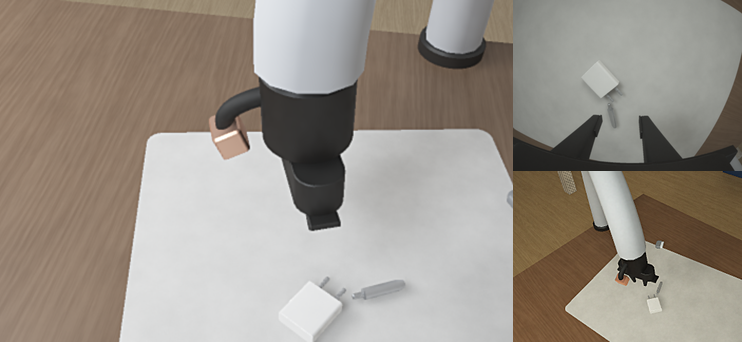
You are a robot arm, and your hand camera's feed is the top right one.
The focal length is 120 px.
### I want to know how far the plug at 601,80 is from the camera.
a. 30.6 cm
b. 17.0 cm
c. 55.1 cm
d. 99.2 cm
b

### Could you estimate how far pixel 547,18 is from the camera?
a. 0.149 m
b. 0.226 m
a

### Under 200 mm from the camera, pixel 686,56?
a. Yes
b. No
a

